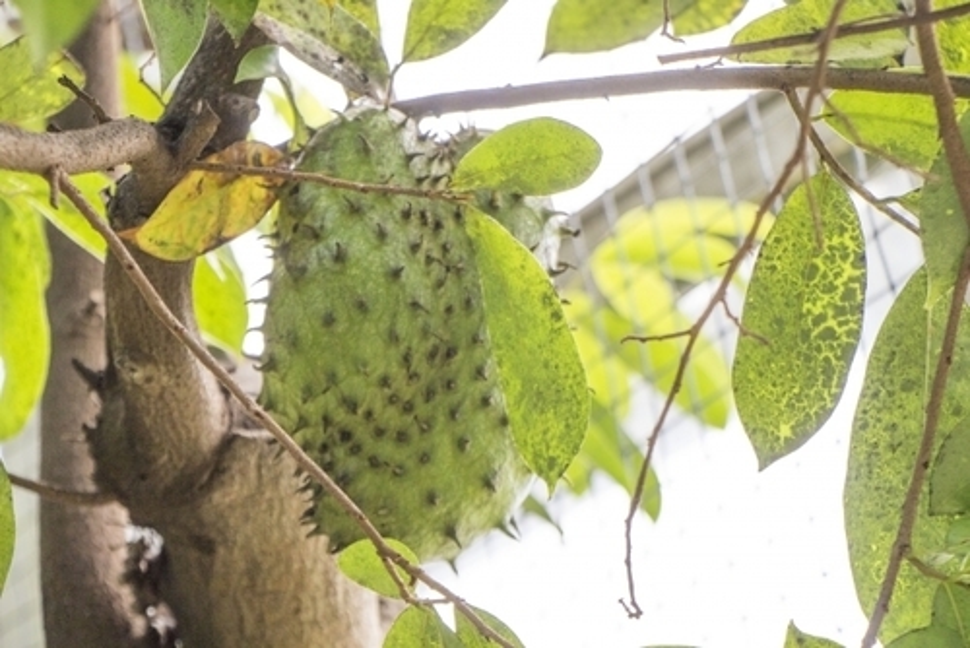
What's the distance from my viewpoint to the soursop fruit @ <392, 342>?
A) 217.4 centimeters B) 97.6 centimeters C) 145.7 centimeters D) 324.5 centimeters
B
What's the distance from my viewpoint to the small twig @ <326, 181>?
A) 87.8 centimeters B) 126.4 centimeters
A
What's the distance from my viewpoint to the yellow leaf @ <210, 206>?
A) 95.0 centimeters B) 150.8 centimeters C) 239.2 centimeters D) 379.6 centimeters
A
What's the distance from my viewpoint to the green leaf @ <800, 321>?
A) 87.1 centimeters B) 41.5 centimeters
A
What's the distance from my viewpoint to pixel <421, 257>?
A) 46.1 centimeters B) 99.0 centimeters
B
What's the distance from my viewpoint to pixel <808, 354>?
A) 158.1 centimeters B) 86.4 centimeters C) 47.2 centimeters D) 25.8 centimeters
B
